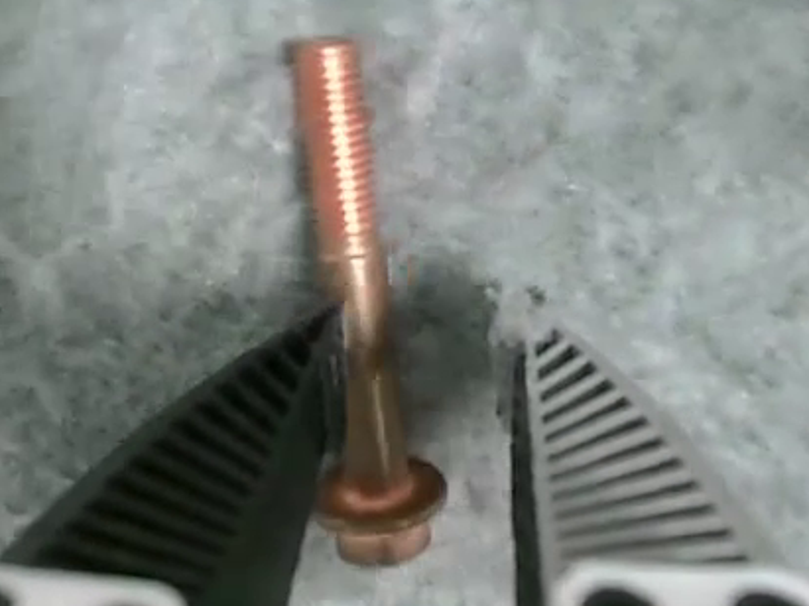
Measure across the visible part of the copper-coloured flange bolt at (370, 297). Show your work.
Physical size ~ 7.4 cm
Edges: (357, 47), (385, 564)
Size in pixels = sqrt((385 - 357)**2 + (564 - 47)**2) = 518 px
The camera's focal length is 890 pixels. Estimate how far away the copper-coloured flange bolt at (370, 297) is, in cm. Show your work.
Depth = focal length * physical size / size in pixels = 890 * 7.4 / 518 = 12.7 cm
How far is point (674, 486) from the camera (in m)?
0.089
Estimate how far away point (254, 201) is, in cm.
13.5
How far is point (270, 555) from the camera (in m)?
0.100
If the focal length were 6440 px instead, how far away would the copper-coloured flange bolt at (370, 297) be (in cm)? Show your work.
Depth = focal length * physical size / size in pixels = 6440 * 7.4 / 518 = 92.0 cm
